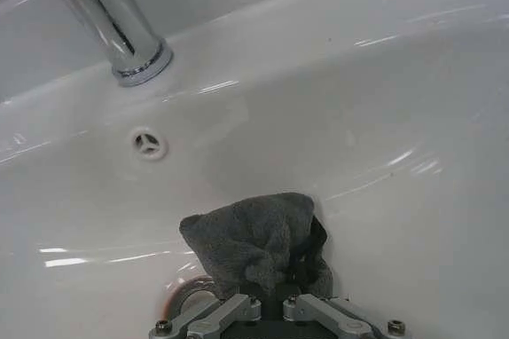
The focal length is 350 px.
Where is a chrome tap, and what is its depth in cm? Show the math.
Position in the image: (120, 35)
Endpoints: (102, 40), (142, 13)
Apparent span = sqrt((142 - 102)^2 + (40 - 13)^2) = 48 px
Actual span ≈ 3.4 cm
Distance = focal length * actual span / apparent span = 350 * 3.4 / 48 = 24.8 cm
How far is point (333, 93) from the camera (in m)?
0.21
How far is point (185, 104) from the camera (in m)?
0.23
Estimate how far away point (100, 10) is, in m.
0.22
